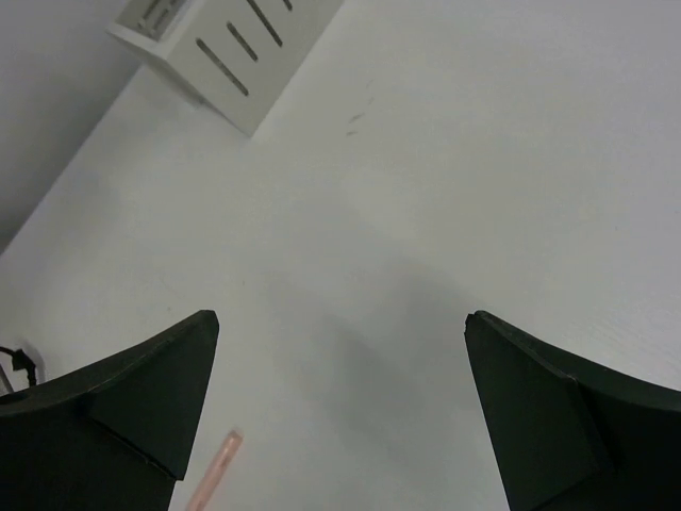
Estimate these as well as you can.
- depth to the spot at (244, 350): 15.2 in.
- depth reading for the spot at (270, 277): 15.7 in.
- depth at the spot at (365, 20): 17.5 in.
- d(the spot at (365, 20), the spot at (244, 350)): 14.3 in.
